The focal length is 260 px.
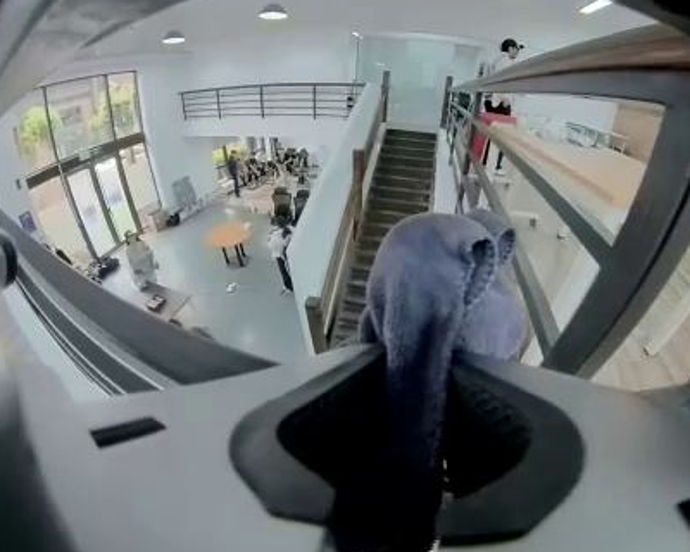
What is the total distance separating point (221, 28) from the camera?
4817 mm

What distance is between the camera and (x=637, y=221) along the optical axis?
14.9 cm

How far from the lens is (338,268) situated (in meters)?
4.17

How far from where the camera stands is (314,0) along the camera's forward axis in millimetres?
3916

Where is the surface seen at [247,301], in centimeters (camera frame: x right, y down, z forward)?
(-190.8, 51.4, 524.0)

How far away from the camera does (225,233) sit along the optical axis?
560.4cm

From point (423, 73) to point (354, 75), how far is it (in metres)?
1.90

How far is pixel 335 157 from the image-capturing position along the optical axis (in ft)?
10.92

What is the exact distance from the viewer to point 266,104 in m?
5.93

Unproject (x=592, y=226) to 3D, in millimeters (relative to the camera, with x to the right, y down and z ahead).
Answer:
(301, -48, 227)

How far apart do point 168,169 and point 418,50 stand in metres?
8.05

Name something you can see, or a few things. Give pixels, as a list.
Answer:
- blue-grey cloth [432, 306]

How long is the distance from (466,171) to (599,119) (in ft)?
18.11

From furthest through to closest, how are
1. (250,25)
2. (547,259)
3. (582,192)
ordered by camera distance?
(250,25)
(547,259)
(582,192)

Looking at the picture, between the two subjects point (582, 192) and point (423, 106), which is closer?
point (582, 192)

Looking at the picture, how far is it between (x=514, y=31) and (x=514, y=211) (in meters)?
4.83

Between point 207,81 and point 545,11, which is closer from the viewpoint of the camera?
point 545,11

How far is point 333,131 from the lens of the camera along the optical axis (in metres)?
5.79
